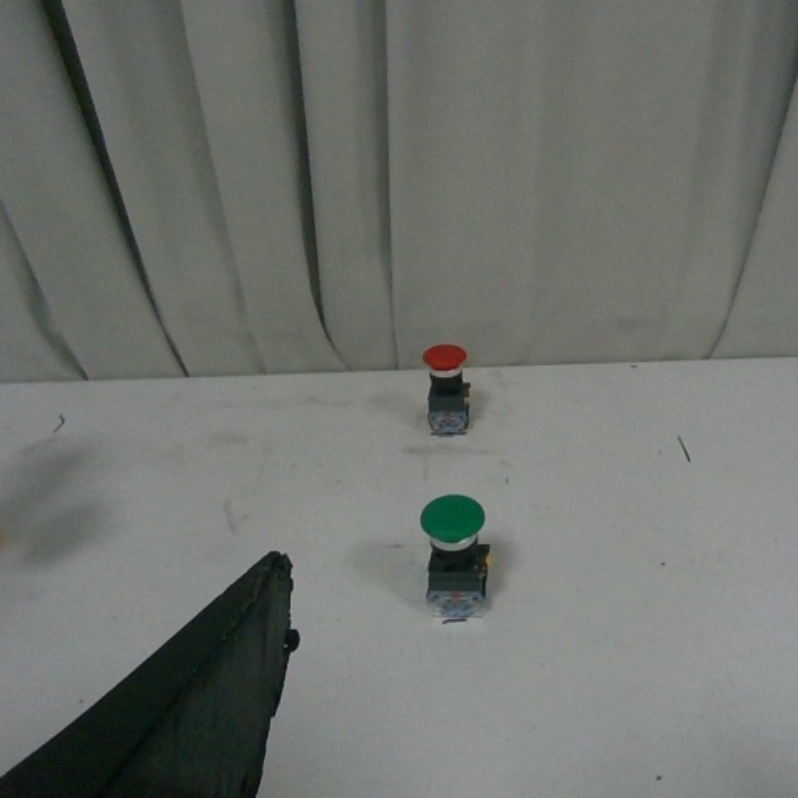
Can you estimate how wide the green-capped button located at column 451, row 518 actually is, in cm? Probably around 3.7 centimeters.
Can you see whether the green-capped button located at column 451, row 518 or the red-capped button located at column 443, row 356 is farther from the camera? The red-capped button is deeper.
